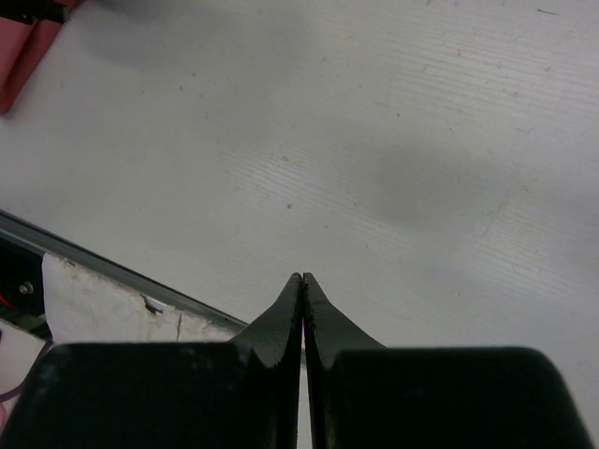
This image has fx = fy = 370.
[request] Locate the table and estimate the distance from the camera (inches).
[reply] (421, 140), 9.3 inches
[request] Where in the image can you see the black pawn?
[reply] I can't answer that: there isn't a black pawn in the photo.
